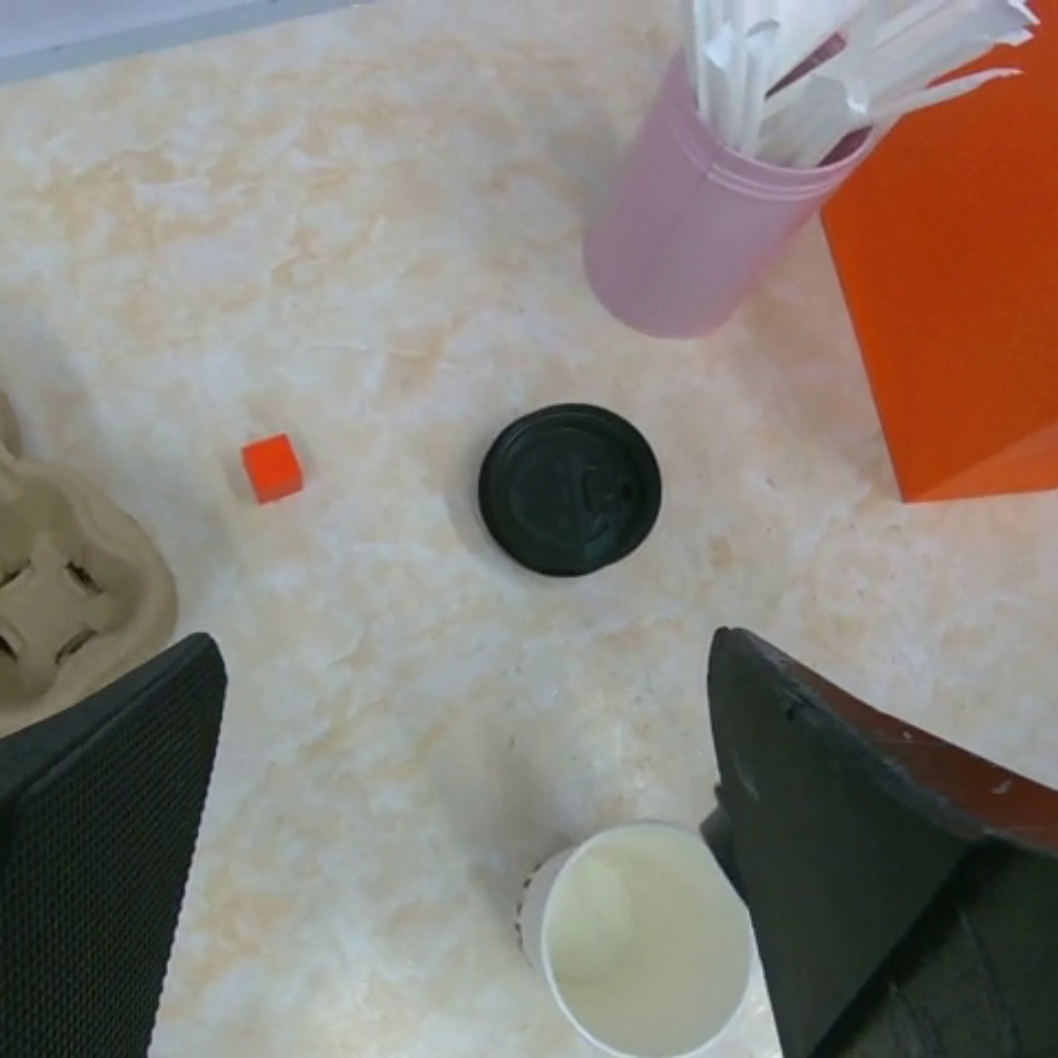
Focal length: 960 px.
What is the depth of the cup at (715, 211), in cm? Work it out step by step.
Actual span ≈ 9.5 cm
Opposite edges: (625, 167), (785, 246)
Span in pixels = √((785 - 625)² + (246 - 167)²) = 178 px
Depth = focal length × actual span / span in pixels = 960 × 9.5 / 178 = 51.2 cm
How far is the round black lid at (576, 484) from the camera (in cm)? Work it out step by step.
Actual span ≈ 9.5 cm
Opposite edges: (491, 528), (648, 449)
Span in pixels = √((648 - 491)² + (528 - 449)²) = 176 px
Depth = focal length × actual span / span in pixels = 960 × 9.5 / 176 = 51.8 cm
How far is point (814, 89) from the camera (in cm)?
38.7
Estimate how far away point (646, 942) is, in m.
0.454
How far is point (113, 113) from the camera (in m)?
0.571
